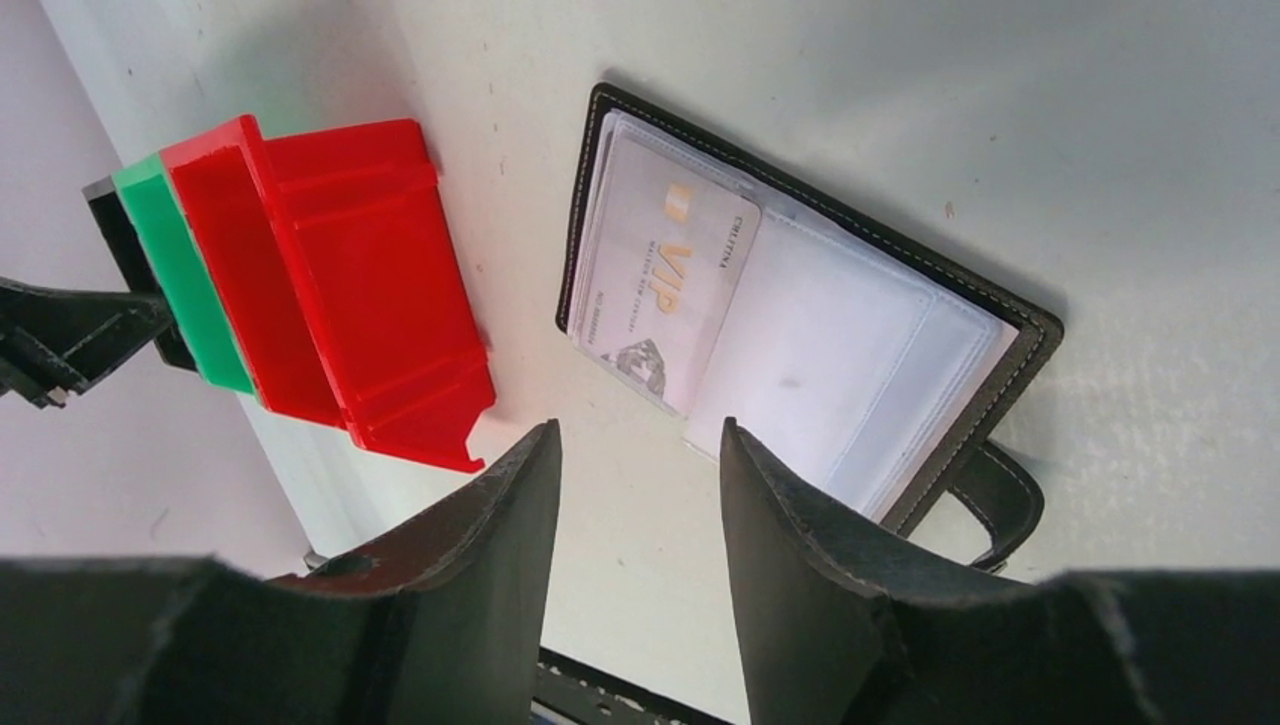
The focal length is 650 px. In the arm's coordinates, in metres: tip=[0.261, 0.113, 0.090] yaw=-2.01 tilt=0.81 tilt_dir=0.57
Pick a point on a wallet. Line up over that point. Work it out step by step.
Wallet: at (758, 305)
Where the gripper would land: (795, 336)
Gap right in the picture ≈ -0.013 m
Gap up in the picture ≈ 0.007 m
Picture right, in the arm's axes = (cos(yaw), sin(yaw)) = (cos(-2.01), sin(-2.01)) = (-0.425, -0.905)
Picture up, in the arm's axes = (-sin(yaw), cos(yaw)) = (0.905, -0.425)
Move = gap right × picture right + gap up × picture up = -0.013 × (-0.425, -0.905) + 0.007 × (0.905, -0.425) = (0.012, 0.009) m
Goal = tip + move = (0.261, 0.113) + (0.012, 0.009) = (0.273, 0.122) m
Distance to move = √(0.012² + 0.009²) = 0.015 m
Lined up before the move (within 0.02 m)? 0.015 < 0.02, so yes
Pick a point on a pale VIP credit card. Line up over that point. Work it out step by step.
Pale VIP credit card: at (673, 225)
Where the gripper would land: (795, 336)
Gap right in the picture ≈ -0.046 m
Gap up in the picture ≈ 0.026 m
Picture right, in the arm's axes = (cos(yaw), sin(yaw)) = (cos(-2.01), sin(-2.01)) = (-0.425, -0.905)
Picture up, in the arm's axes = (-sin(yaw), cos(yaw)) = (0.905, -0.425)
Move = gap right × picture right + gap up × picture up = -0.046 × (-0.425, -0.905) + 0.026 × (0.905, -0.425) = (0.043, 0.031) m
Goal = tip + move = (0.261, 0.113) + (0.043, 0.031) = (0.304, 0.144) m
Distance to move = √(0.043² + 0.031²) = 0.053 m
Lined up before the move (within 0.02 m)? 0.053 ≥ 0.02, so no
